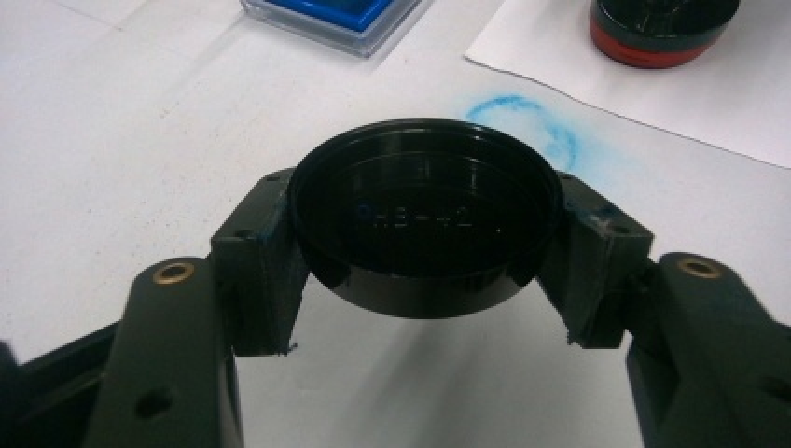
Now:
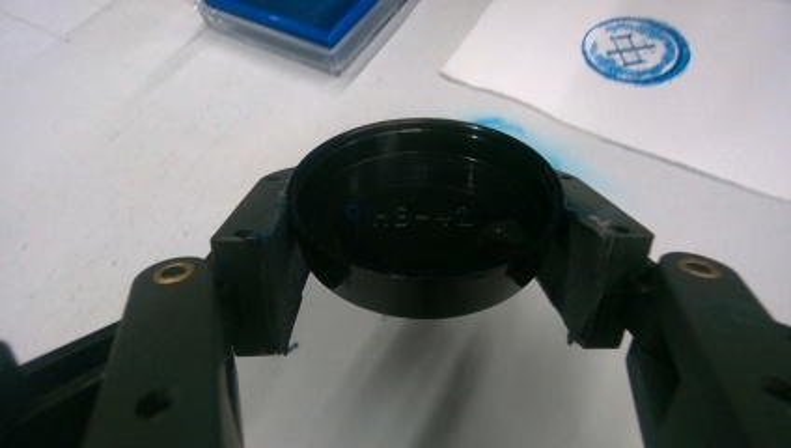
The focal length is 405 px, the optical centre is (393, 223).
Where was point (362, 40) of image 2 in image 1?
[391, 24]
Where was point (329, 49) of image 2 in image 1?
[359, 33]
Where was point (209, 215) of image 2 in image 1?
[251, 184]
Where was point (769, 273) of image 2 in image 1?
[773, 239]
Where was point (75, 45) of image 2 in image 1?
[127, 33]
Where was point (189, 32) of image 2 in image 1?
[230, 19]
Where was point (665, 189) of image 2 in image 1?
[676, 162]
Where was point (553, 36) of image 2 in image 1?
[573, 19]
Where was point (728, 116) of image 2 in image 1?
[743, 93]
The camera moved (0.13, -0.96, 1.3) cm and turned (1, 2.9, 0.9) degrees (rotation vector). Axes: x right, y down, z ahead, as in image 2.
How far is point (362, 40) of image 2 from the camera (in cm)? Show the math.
In image 1: (391, 24)
Lens distortion: small
Without the rotation = (391, 24) rotated by (-1, -2.9, -0.9) degrees = (368, 33)
Disparity in y = 33 − 40 = -7 px, too small to triangulate
Depth ≈ 18.7 cm
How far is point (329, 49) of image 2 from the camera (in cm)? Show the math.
In image 1: (359, 33)
Lens distortion: small
Without the rotation = (359, 33) rotated by (-1, -2.9, -0.9) degrees = (336, 41)
Disparity in y = 41 − 49 = -8 px, too small to triangulate
Depth ≈ 17.3 cm
